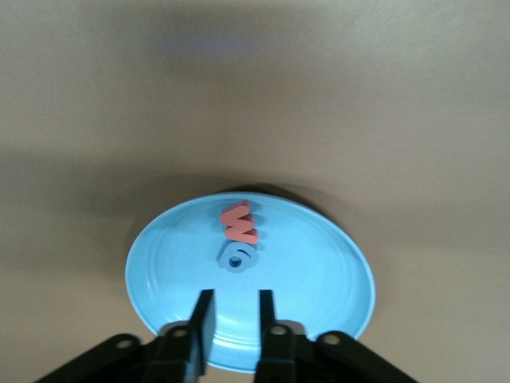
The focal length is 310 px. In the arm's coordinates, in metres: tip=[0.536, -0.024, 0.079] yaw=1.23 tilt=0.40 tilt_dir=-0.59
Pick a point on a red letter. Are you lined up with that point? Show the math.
Red letter: at (239, 223)
Going straight down, the gripper lands at: (251, 226)
Gap right in the image ~ -0.009 m
Gap up in the image ~ 0.003 m
Image right, in the arm's axes = (cos(yaw), sin(yaw)) = (cos(1.23), sin(1.23)) = (0.334, 0.942)
Image up, in the arm's axes = (-sin(yaw), cos(yaw)) = (-0.942, 0.334)
Move = gap right * image right + gap up * image up = -0.009 * (0.334, 0.942) + 0.003 * (-0.942, 0.334) = (-0.006, -0.007) m
Goal = tip + move = (0.536, -0.024) + (-0.006, -0.007) = (0.530, -0.031) m
Distance to move = sqrt((-0.006)**2 + (-0.007)**2) = 0.009 m
Lined up (within 0.02 m)? 0.009 < 0.02, so yes
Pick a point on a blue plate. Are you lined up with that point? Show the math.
Blue plate: at (319, 280)
Going straight down, the gripper lands at: (251, 226)
Gap right in the image ~ 0.055 m
Gap up in the image ~ -0.056 m
Image right, in the arm's axes = (cos(yaw), sin(yaw)) = (cos(1.23), sin(1.23)) = (0.334, 0.942)
Image up, in the arm's axes = (-sin(yaw), cos(yaw)) = (-0.942, 0.334)
Move = gap right * image right + gap up * image up = 0.055 * (0.334, 0.942) + (-0.056) * (-0.942, 0.334) = (0.071, 0.033) m
Goal = tip + move = (0.536, -0.024) + (0.071, 0.033) = (0.607, 0.009) m
Distance to move = sqrt(0.071**2 + 0.033**2) = 0.078 m
Lined up (within 0.02 m)? 0.078 >= 0.02, so no
